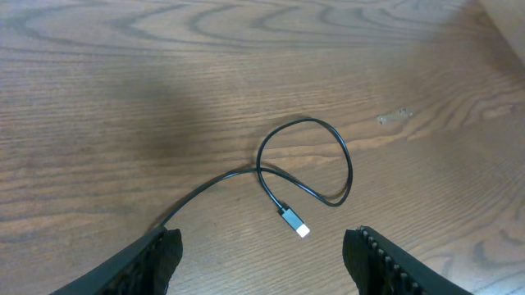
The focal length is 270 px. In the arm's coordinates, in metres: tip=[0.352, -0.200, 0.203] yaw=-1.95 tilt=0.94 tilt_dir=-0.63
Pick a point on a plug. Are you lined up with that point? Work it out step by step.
Plug: at (289, 214)
Spot straight below the gripper: (198, 261)
Offset right in the image ≈ 0.099 m
Offset up in the image ≈ 0.054 m
Image right, in the arm's axes = (cos(yaw), sin(yaw)) = (cos(-1.95), sin(-1.95)) = (-0.370, -0.929)
Image up, in the arm's axes = (-sin(yaw), cos(yaw)) = (0.929, -0.370)
Move = offset right × image right + offset up × image up = 0.099 × (-0.370, -0.929) + 0.054 × (0.929, -0.370) = (0.014, -0.112) m
Goal = tip + move = (0.352, -0.200) + (0.014, -0.112) = (0.366, -0.312) m
Length of the move = √(0.014² + (-0.112)²) = 0.113 m
Lined up (within 0.02 m)? 0.113 ≥ 0.02, so no
